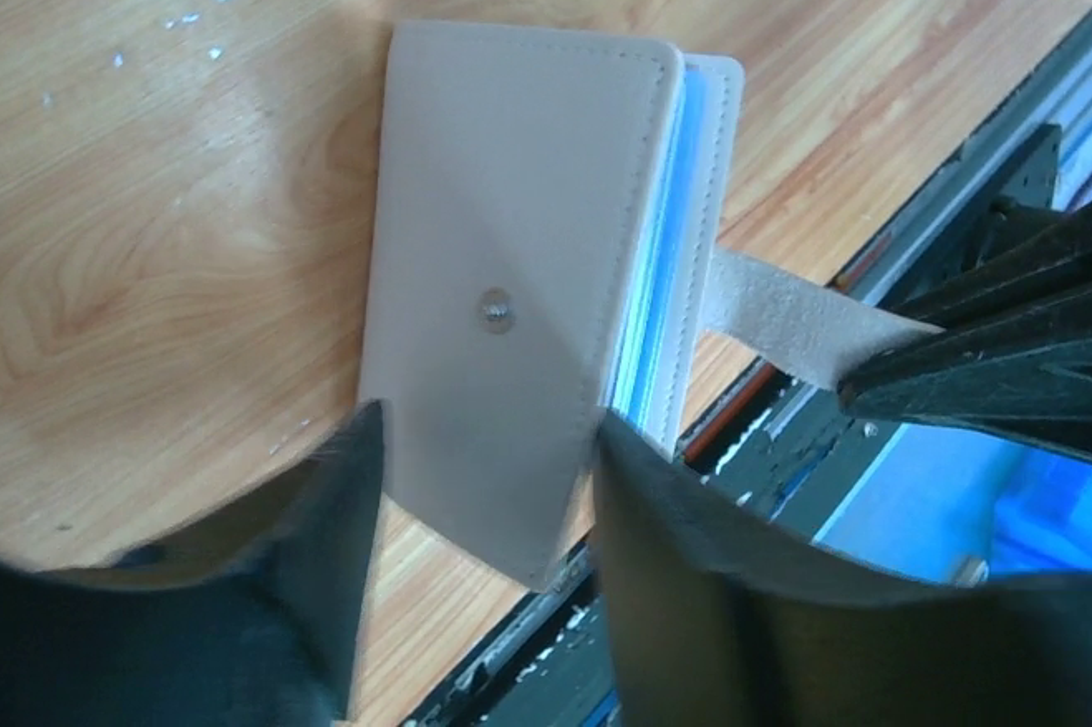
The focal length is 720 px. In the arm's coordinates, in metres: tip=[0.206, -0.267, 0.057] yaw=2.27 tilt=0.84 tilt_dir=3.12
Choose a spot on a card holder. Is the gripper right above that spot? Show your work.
Card holder: pixel (560, 129)
Going straight down, the gripper lands at: (486, 420)
Offset right in the image ≈ 0.010 m
Offset up in the image ≈ 0.058 m
Image right, in the arm's axes = (cos(yaw), sin(yaw)) = (cos(2.27), sin(2.27)) = (-0.644, 0.765)
Image up, in the arm's axes = (-sin(yaw), cos(yaw)) = (-0.765, -0.644)
Move = offset right * image right + offset up * image up = 0.010 * (-0.644, 0.765) + 0.058 * (-0.765, -0.644) = (-0.051, -0.030) m
Target = tip + move = (0.206, -0.267) + (-0.051, -0.030) = (0.155, -0.297) m
Length of the move = sqrt((-0.051)^2 + (-0.030)^2) = 0.059 m
Lined up (within 0.02 m)? 0.059 >= 0.02, so no
